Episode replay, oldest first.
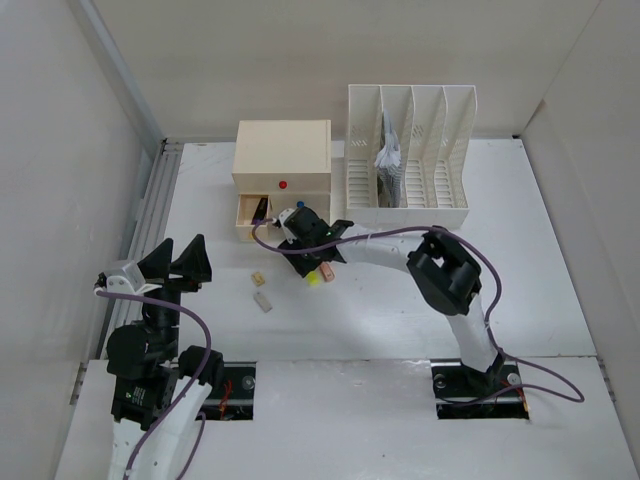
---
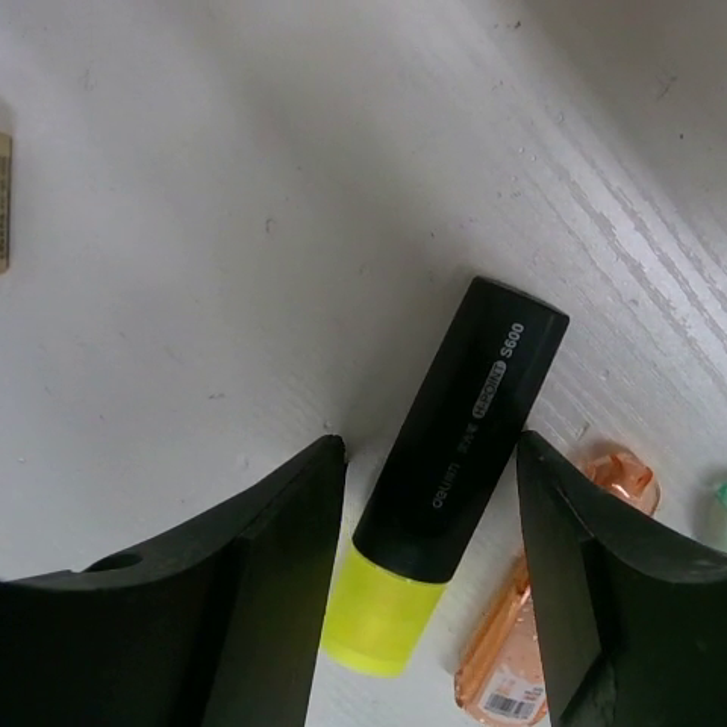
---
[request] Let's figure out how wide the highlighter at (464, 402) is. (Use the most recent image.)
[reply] 26 mm
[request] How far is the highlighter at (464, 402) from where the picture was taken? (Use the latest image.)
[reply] 134 mm
